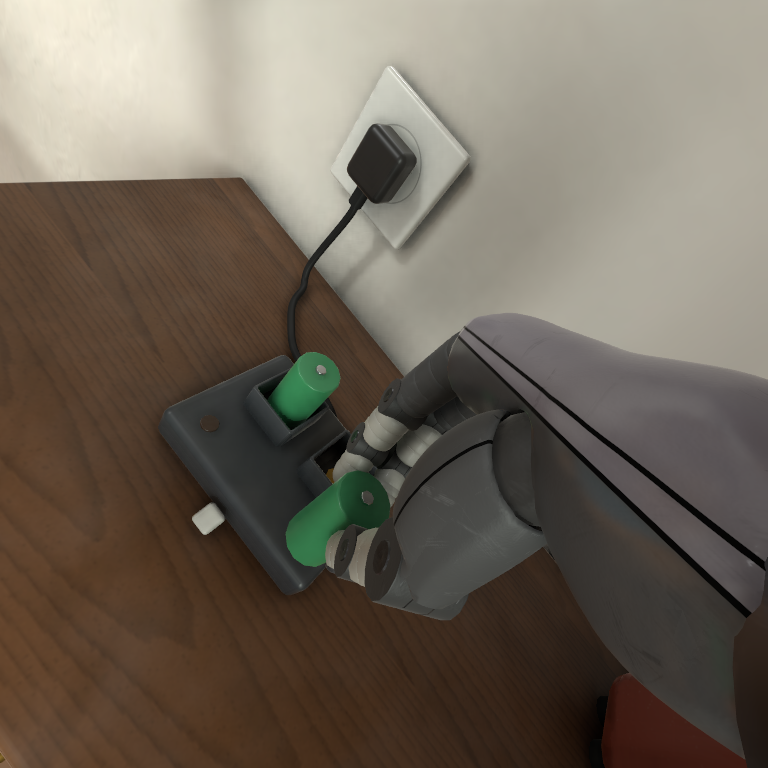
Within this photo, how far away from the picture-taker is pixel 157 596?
19.2cm

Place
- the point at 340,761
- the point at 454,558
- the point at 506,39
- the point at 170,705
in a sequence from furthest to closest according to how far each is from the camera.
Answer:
1. the point at 506,39
2. the point at 340,761
3. the point at 170,705
4. the point at 454,558

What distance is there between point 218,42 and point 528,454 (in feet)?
1.446

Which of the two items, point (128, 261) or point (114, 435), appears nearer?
point (114, 435)

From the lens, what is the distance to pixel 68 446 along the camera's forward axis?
0.202 meters

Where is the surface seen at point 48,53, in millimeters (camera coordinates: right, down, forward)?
(-397, -391, 483)

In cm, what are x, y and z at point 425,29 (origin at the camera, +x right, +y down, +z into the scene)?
(2.6, -22.4, 25.8)

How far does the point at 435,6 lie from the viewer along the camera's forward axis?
250mm

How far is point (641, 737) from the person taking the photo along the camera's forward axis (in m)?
0.252

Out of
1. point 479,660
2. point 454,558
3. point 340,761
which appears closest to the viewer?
point 454,558

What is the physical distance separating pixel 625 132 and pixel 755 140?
5.8 centimetres

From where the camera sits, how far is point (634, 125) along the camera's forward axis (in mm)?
222

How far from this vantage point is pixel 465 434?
0.082 meters

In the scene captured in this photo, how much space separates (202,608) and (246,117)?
383 millimetres

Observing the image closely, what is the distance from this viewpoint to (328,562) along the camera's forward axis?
15.0cm

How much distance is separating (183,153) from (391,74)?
266 mm

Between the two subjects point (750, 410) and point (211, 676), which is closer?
point (750, 410)

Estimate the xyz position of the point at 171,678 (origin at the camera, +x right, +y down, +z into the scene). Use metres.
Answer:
(-0.094, 0.130, 0.180)

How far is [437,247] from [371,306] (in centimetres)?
8.4

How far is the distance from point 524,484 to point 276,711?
20.0 cm

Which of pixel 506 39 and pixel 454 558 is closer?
pixel 454 558

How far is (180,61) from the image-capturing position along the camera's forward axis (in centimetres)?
37.8

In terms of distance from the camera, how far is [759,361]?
232 mm
